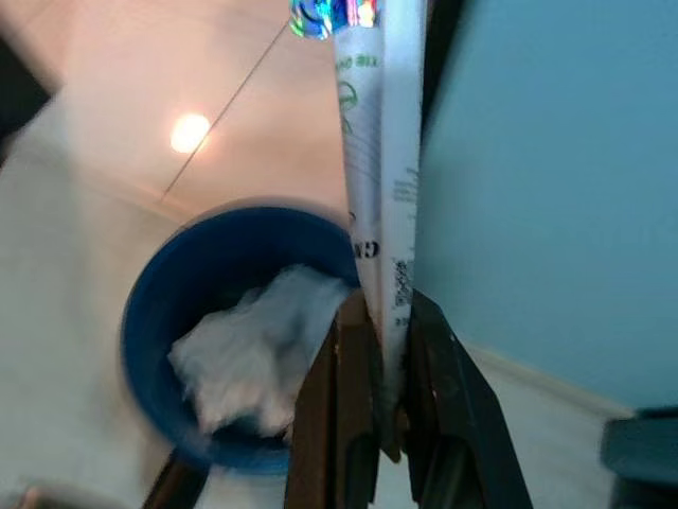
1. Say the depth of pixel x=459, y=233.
39.4 cm
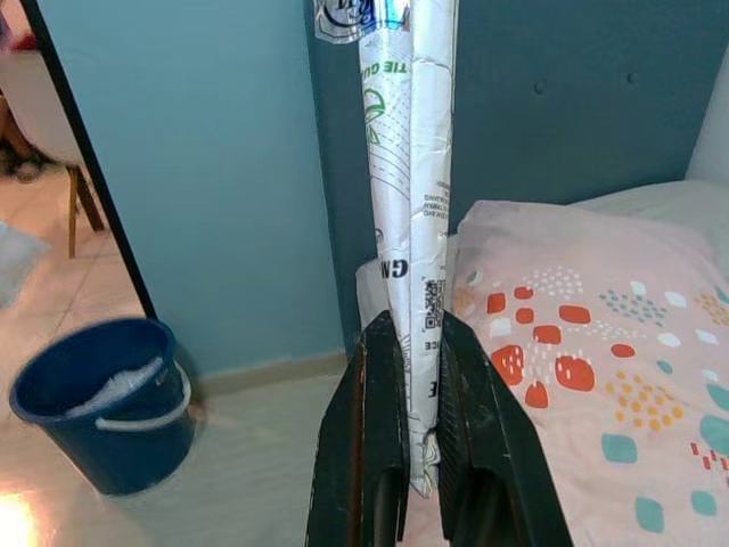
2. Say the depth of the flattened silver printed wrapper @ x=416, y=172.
8.7 cm
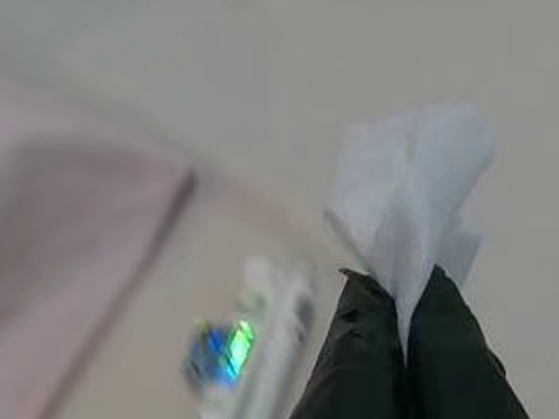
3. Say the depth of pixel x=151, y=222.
31.4 cm
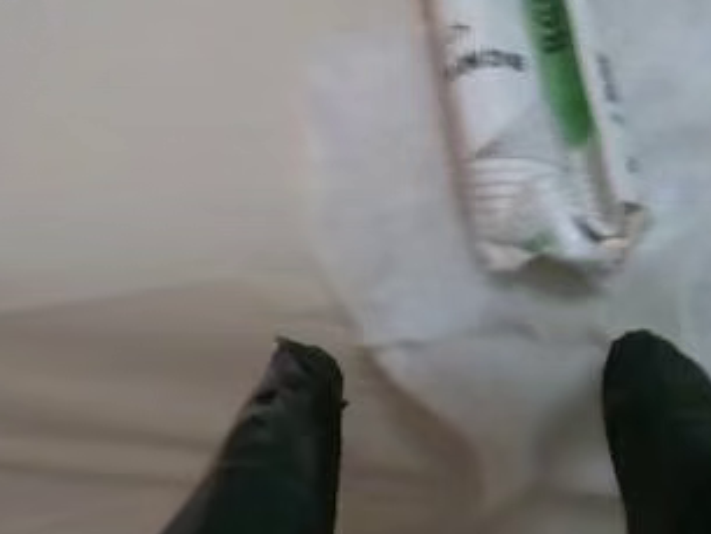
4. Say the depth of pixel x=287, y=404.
9.0 cm
